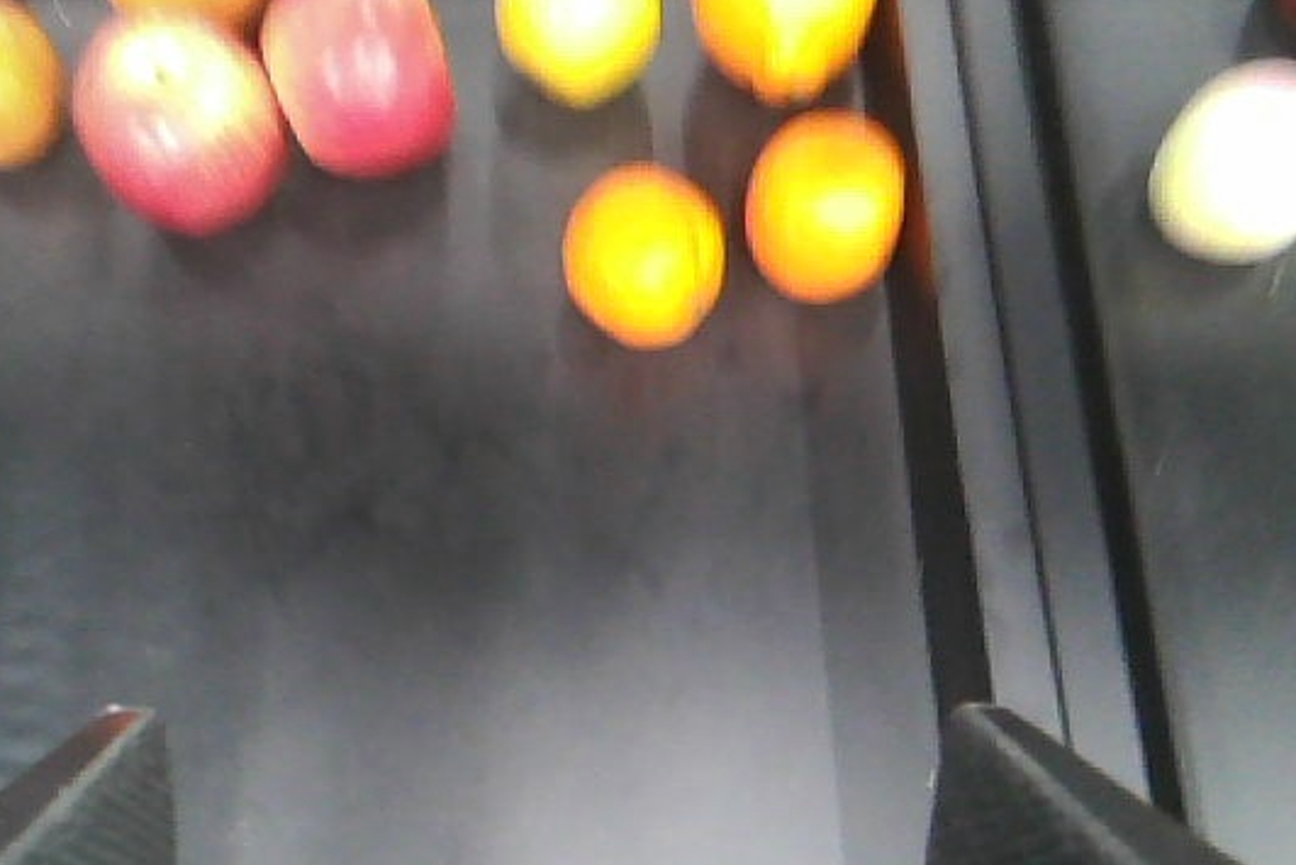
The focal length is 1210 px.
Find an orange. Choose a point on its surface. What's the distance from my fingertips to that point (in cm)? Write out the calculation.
Where the fingertips would meet: pixel (564, 794), depth ≈ 12.0 cm
Orange: pixel (644, 230), depth ≈ 53.7 cm
Ahead = object depth - fingertip depth = 53.7 - 12.0 = 41.7 cm
Right of the fingertips ≈ 3.6 cm
Down from the fingertips ≈ -14.6 cm
Distance = sqrt(ahead^2 + right^2 + down^2) = sqrt(41.7^2 + 3.6^2 + (-14.6)^2) = 44.3 cm
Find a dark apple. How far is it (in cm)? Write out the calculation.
Position in the image: (352, 35)
Edges: (277, 91), (441, 36)
Span in pixels = sqrt((441 - 277)^2 + (91 - 36)^2) = 173 px
True span ≈ 8.1 cm
Distance from the camera = focal length * true span / span in pixels = 1210 * 8.1 / 173 = 56.7 cm
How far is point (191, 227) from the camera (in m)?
0.592
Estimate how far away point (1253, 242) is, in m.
0.568
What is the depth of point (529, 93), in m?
0.646
